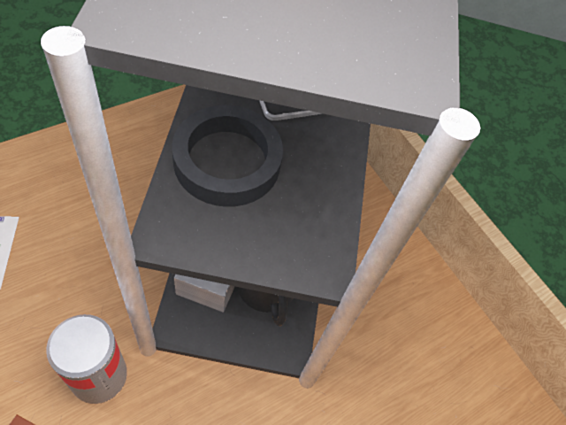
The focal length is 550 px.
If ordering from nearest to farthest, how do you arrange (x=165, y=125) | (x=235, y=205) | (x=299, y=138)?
(x=235, y=205) → (x=299, y=138) → (x=165, y=125)

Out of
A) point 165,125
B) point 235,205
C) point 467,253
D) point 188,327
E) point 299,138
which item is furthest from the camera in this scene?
point 165,125

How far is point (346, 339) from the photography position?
72.1cm

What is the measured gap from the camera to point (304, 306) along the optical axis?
724 mm

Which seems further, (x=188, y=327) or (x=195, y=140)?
(x=188, y=327)

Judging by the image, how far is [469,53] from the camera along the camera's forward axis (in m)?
2.479

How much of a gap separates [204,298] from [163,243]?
0.221m

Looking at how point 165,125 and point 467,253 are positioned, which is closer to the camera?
point 467,253

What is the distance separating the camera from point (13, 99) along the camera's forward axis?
2028mm

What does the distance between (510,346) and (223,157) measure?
0.483 meters

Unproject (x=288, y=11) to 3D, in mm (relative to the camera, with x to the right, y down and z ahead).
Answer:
(3, -112, 305)

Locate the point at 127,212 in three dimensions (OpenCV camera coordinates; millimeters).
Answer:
(-221, 1, 781)

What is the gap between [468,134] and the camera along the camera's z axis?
0.895 ft

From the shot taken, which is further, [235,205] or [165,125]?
[165,125]

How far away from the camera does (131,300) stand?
528 mm

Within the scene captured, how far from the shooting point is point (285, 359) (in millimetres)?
684

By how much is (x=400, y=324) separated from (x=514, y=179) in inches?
62.52

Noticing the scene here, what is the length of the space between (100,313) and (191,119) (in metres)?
0.312

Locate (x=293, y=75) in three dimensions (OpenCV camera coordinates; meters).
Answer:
(0.005, -0.070, 0.279)

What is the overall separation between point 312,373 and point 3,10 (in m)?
2.267

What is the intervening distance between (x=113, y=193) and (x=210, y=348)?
0.354m

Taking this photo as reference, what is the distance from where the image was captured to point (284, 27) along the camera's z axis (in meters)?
0.298

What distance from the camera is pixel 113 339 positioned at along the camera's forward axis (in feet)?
1.858
